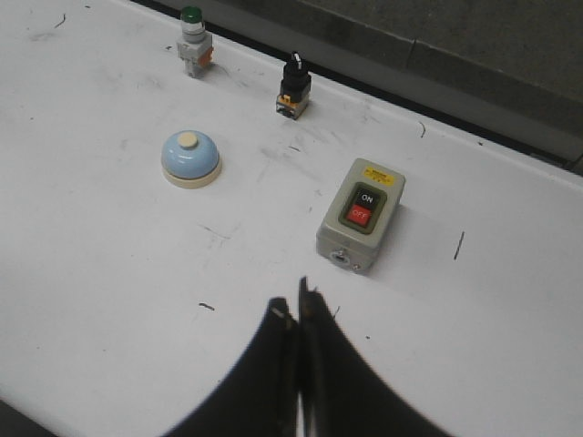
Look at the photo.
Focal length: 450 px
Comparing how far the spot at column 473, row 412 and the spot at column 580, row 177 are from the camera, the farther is the spot at column 580, row 177.
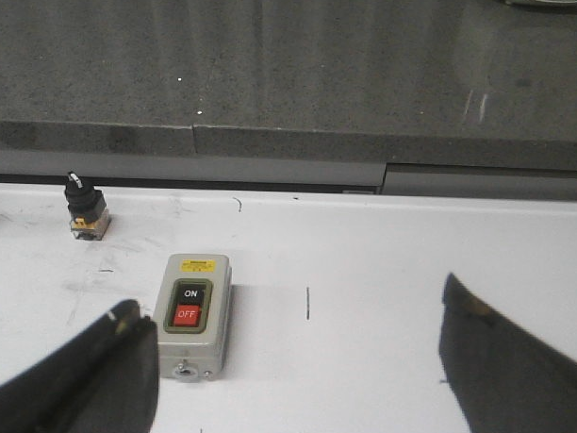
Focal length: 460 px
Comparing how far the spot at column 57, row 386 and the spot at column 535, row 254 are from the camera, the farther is the spot at column 535, row 254.
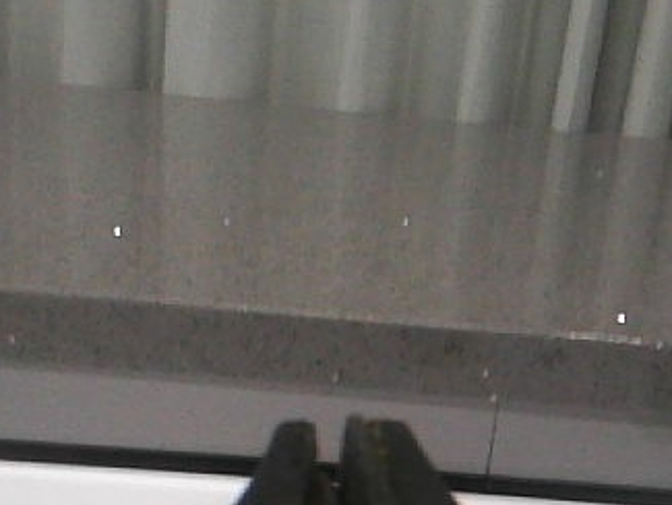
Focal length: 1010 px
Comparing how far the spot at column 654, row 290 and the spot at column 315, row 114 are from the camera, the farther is the spot at column 315, row 114.
